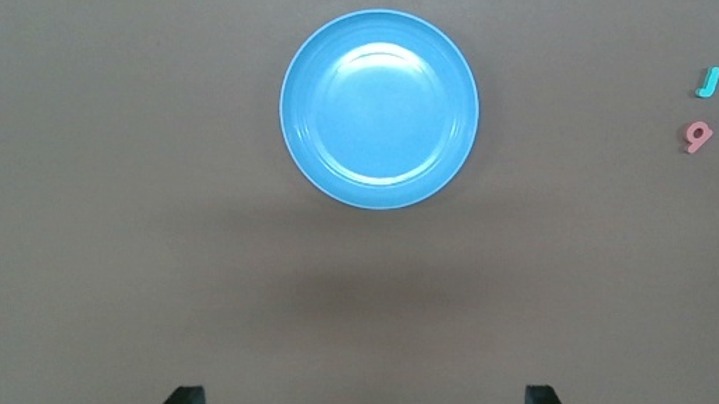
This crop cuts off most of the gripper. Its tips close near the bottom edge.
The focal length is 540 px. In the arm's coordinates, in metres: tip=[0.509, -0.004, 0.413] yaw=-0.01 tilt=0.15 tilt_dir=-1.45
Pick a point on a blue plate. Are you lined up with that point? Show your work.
Blue plate: pixel (379, 91)
Spot straight below the gripper: (382, 158)
Error right in the image ≈ -0.002 m
Error up in the image ≈ 0.069 m
Image right, in the arm's axes = (cos(yaw), sin(yaw)) = (cos(-0.01), sin(-0.01)) = (1.000, -0.010)
Image up, in the arm's axes = (-sin(yaw), cos(yaw)) = (0.010, 1.000)
Move = error right × image right + error up × image up = -0.002 × (1.000, -0.010) + 0.069 × (0.010, 1.000) = (-0.001, 0.069) m
Target = tip + move = (0.509, -0.004) + (-0.001, 0.069) = (0.508, 0.065) m
Length of the move = √((-0.001)² + 0.069²) = 0.069 m
Lined up (within 0.02 m)? 0.069 ≥ 0.02, so no
